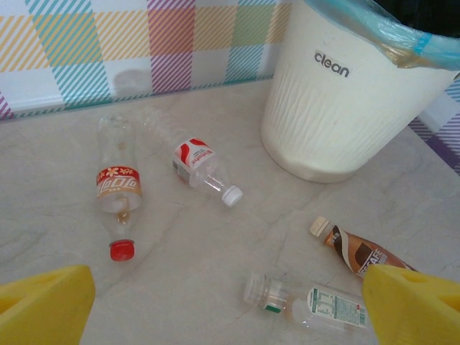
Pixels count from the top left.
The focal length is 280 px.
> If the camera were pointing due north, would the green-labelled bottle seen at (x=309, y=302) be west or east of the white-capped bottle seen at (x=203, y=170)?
East.
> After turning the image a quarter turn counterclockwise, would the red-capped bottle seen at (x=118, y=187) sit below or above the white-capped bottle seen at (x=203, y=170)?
Below.
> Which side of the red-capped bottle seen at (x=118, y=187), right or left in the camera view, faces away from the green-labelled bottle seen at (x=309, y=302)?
Left.
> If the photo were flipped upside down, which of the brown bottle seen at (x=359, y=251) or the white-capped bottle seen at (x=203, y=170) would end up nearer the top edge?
The brown bottle.
